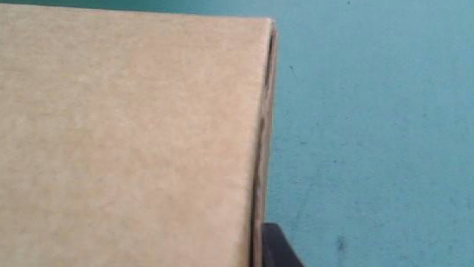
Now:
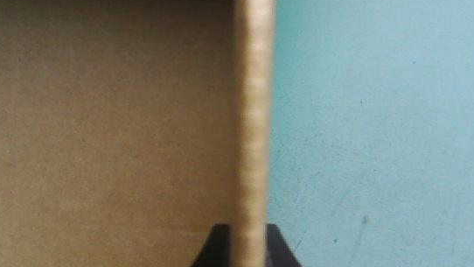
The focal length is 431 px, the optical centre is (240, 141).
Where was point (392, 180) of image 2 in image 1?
[364, 172]
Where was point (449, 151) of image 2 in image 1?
[429, 112]
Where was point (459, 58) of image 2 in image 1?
out of view
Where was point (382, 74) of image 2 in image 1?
[311, 25]
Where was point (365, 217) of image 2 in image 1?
[341, 239]
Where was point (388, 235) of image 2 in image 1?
[383, 260]
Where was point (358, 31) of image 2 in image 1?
out of view
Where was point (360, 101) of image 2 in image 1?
[290, 67]
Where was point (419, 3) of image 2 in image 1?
out of view
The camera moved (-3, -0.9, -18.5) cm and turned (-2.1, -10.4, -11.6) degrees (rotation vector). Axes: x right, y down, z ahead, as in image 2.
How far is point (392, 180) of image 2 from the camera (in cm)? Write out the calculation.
In image 1: (364, 172)
Lens distortion: small
Without the rotation = (364, 172) rotated by (2.1, 10.4, 11.6) degrees = (445, 192)
Shift in x = 445 − 392 = 53 px
Pixels from centre = 445 − 240 = 205 px
Depth = (focal length × move right − pixels from centre × move ahead) ÷ shift = (431 × (-3) − 205 × (-18.5)) ÷ 53 = (-1293 − (-3792.5)) ÷ 53 = 2499.5 ÷ 53 = 47.2 cm
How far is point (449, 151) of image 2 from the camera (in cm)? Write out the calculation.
In image 1: (429, 112)
Lens distortion: small
Without the rotation = (429, 112) rotated by (2.1, 10.4, 11.6) degrees = (535, 144)
Shift in x = 535 − 449 = 86 px
Pixels from centre = 535 − 240 = 295 px
Depth = (focal length × move right − pixels from centre × move ahead) ÷ shift = (431 × (-3) − 295 × (-18.5)) ÷ 86 = (-1293 − (-5457.5)) ÷ 86 = 4164.5 ÷ 86 = 48.4 cm
